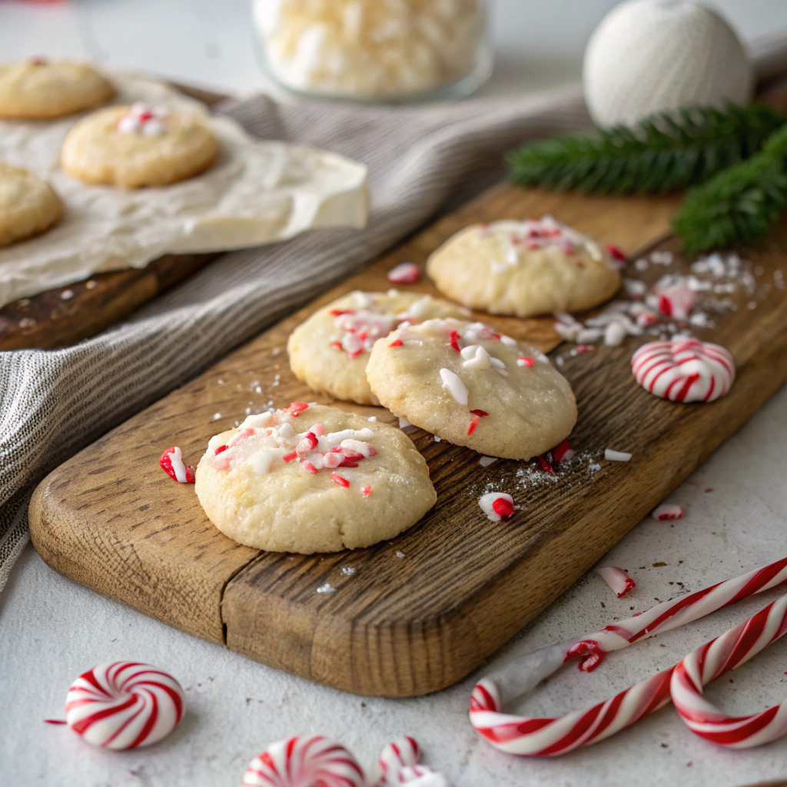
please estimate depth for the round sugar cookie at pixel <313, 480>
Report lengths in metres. Around 0.352 metres.
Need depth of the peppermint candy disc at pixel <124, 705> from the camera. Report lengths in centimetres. About 32.6 centimetres.
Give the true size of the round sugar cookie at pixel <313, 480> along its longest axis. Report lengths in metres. It comes to about 0.056 metres.
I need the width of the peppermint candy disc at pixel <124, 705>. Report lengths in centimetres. The peppermint candy disc at pixel <124, 705>: about 2.6 centimetres.
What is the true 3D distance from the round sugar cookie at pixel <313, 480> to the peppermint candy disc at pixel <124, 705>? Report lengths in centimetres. It comes to 6.8 centimetres.
